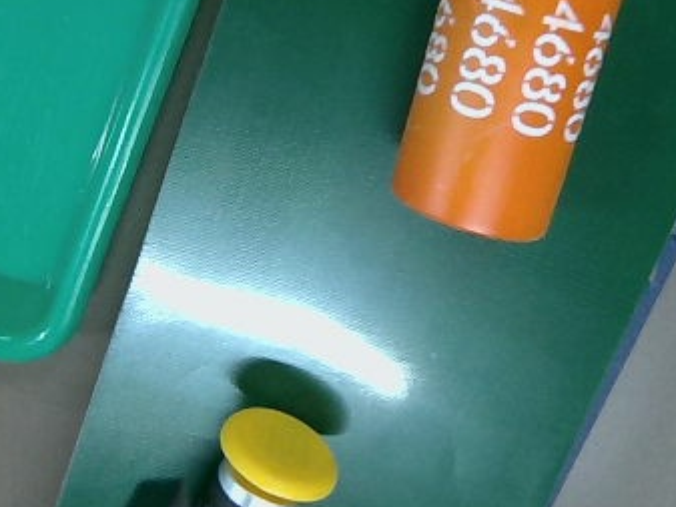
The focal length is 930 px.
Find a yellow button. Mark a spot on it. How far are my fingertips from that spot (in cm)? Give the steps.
Where the fingertips would meet: pixel (465, 496), depth ~ 16.0 cm
Yellow button: pixel (275, 449), depth ~ 28.8 cm
Ahead = object depth - fingertip depth = 28.8 - 16.0 = 12.8 cm
Right of the fingertips ~ -4.9 cm
Down from the fingertips ~ 3.2 cm
Distance = sqrt(ahead**2 + right**2 + down**2) = sqrt(12.8**2 + (-4.9)**2 + 3.2**2) = 14.1 cm
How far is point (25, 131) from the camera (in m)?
0.351
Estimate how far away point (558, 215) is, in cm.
28.1
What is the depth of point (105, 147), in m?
0.349
